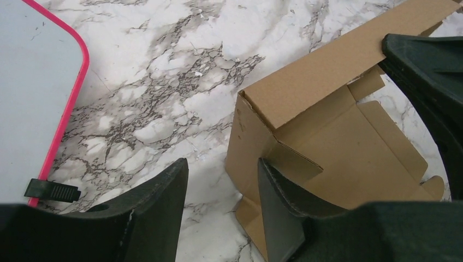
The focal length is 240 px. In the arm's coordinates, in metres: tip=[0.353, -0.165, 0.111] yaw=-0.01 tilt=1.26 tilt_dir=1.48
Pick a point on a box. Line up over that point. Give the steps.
Box: pixel (330, 139)
Going straight down, the gripper lands at: (203, 187)
Offset right in the image ≈ 0.151 m
Offset up in the image ≈ 0.062 m
Image right, in the arm's axes = (cos(yaw), sin(yaw)) = (cos(-0.01), sin(-0.01)) = (1.000, -0.010)
Image up, in the arm's axes = (-sin(yaw), cos(yaw)) = (0.010, 1.000)
Move = offset right * image right + offset up * image up = 0.151 * (1.000, -0.010) + 0.062 * (0.010, 1.000) = (0.152, 0.060) m
New position = tip + move = (0.353, -0.165) + (0.152, 0.060) = (0.505, -0.105) m
Distance to move = sqrt(0.152^2 + 0.060^2) = 0.163 m
Lined up before moving (within 0.02 m)? 0.163 >= 0.02, so no
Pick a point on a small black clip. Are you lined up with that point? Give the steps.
Small black clip: pixel (47, 190)
Going straight down, the gripper lands at: (203, 187)
Offset right in the image ≈ -0.119 m
Offset up in the image ≈ -0.012 m
Image right, in the arm's axes = (cos(yaw), sin(yaw)) = (cos(-0.01), sin(-0.01)) = (1.000, -0.010)
Image up, in the arm's axes = (-sin(yaw), cos(yaw)) = (0.010, 1.000)
Move = offset right * image right + offset up * image up = -0.119 * (1.000, -0.010) + (-0.012) * (0.010, 1.000) = (-0.119, -0.011) m
New position = tip + move = (0.353, -0.165) + (-0.119, -0.011) = (0.234, -0.176) m
Distance to move = sqrt((-0.119)^2 + (-0.011)^2) = 0.120 m
Lined up (within 0.02 m)? 0.120 >= 0.02, so no
